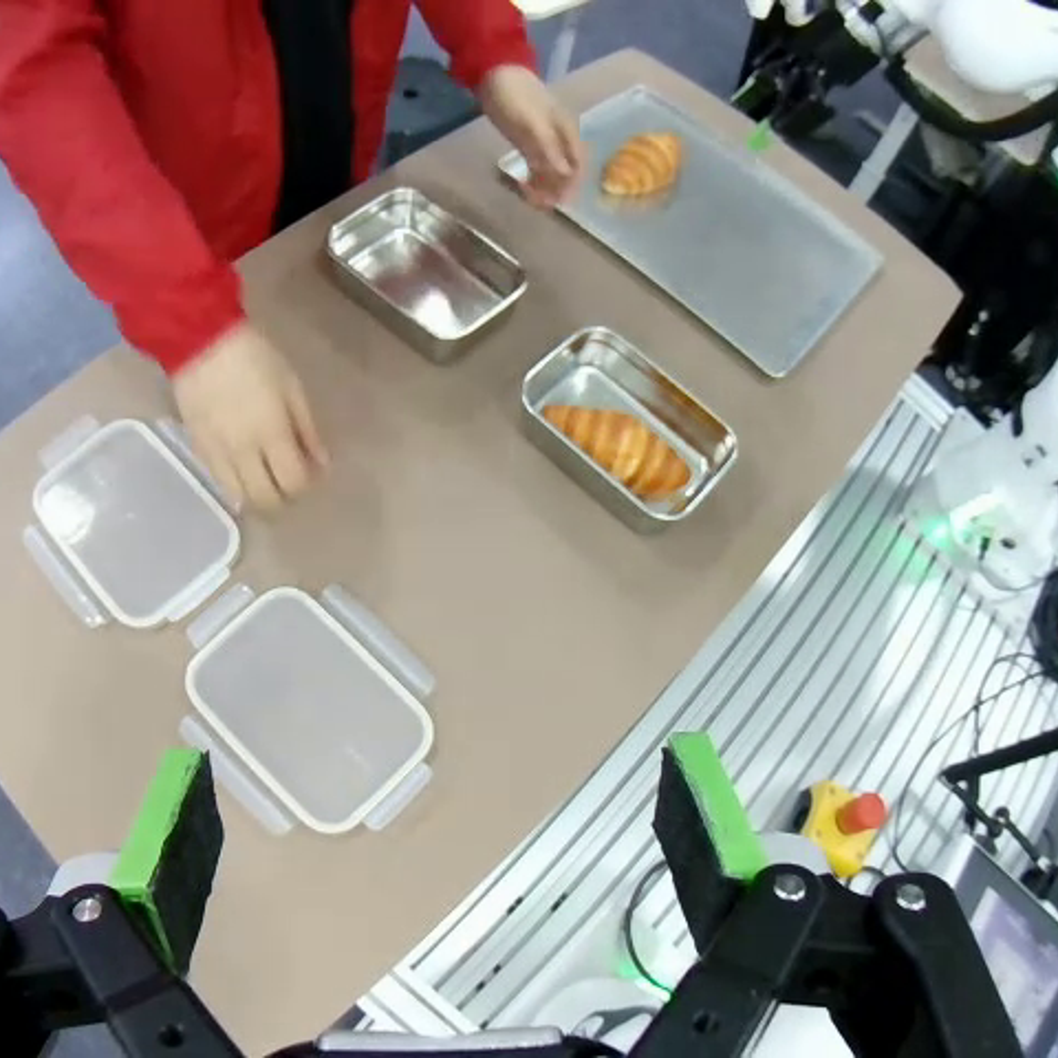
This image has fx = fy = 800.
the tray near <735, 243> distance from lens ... 86.0 cm.
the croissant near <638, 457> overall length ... 11.8 cm.
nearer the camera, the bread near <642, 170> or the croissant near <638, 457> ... The croissant.
